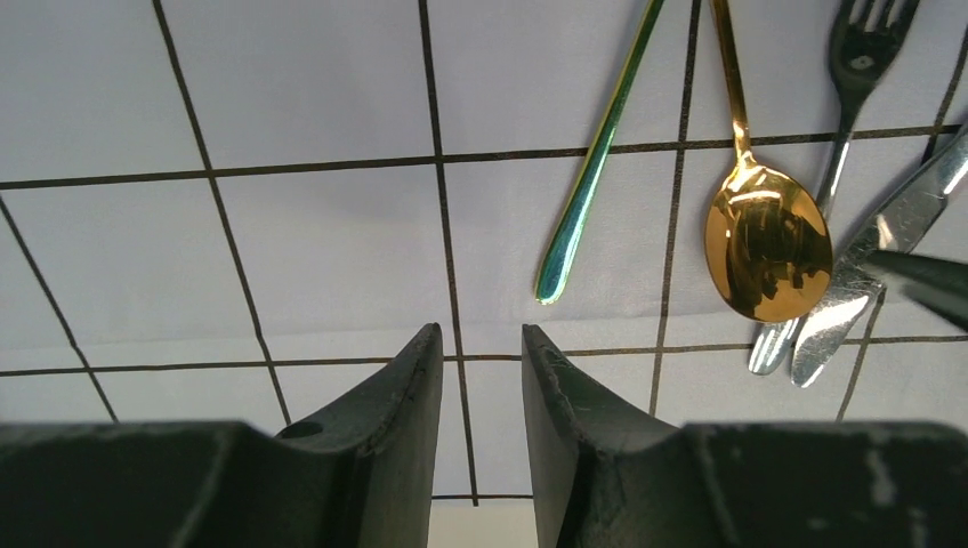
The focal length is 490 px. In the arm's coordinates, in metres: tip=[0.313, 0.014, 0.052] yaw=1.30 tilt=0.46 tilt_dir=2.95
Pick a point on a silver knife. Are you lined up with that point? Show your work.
Silver knife: pixel (892, 231)
Spot straight below the gripper: (486, 277)
Offset right in the image ≈ 0.145 m
Offset up in the image ≈ 0.020 m
Image right, in the arm's axes = (cos(yaw), sin(yaw)) = (cos(1.30), sin(1.30)) = (0.267, 0.964)
Image up, in the arm's axes = (-sin(yaw), cos(yaw)) = (-0.964, 0.267)
Move = offset right · image right + offset up · image up = 0.145 · (0.267, 0.964) + 0.020 · (-0.964, 0.267) = (0.019, 0.145) m
Goal = tip + move = (0.313, 0.014) + (0.019, 0.145) = (0.332, 0.159) m
Distance to move = √(0.019² + 0.145²) = 0.146 m
Lined up (within 0.02 m)? 0.146 ≥ 0.02, so no
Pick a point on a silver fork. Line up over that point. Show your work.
Silver fork: pixel (862, 50)
Spot straight below the gripper: (486, 277)
Offset right in the image ≈ 0.115 m
Offset up in the image ≈ 0.079 m
Image right, in the arm's axes = (cos(yaw), sin(yaw)) = (cos(1.30), sin(1.30)) = (0.267, 0.964)
Image up, in the arm's axes = (-sin(yaw), cos(yaw)) = (-0.964, 0.267)
Move = offset right · image right + offset up · image up = 0.115 · (0.267, 0.964) + 0.079 · (-0.964, 0.267) = (-0.045, 0.132) m
Goal = tip + move = (0.313, 0.014) + (-0.045, 0.132) = (0.268, 0.146) m
Distance to move = √((-0.045)² + 0.132²) = 0.139 m
Lined up already (within 0.02 m)? 0.139 ≥ 0.02, so no
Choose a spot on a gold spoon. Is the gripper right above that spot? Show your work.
Gold spoon: pixel (767, 236)
Spot straight below the gripper: (486, 277)
Offset right in the image ≈ 0.093 m
Offset up in the image ≈ 0.023 m
Image right, in the arm's axes = (cos(yaw), sin(yaw)) = (cos(1.30), sin(1.30)) = (0.267, 0.964)
Image up, in the arm's axes = (-sin(yaw), cos(yaw)) = (-0.964, 0.267)
Move = offset right · image right + offset up · image up = 0.093 · (0.267, 0.964) + 0.023 · (-0.964, 0.267) = (0.003, 0.096) m
Goal = tip + move = (0.313, 0.014) + (0.003, 0.096) = (0.316, 0.110) m
Distance to move = √(0.003² + 0.096²) = 0.096 m
Lined up (within 0.02 m)? 0.096 ≥ 0.02, so no
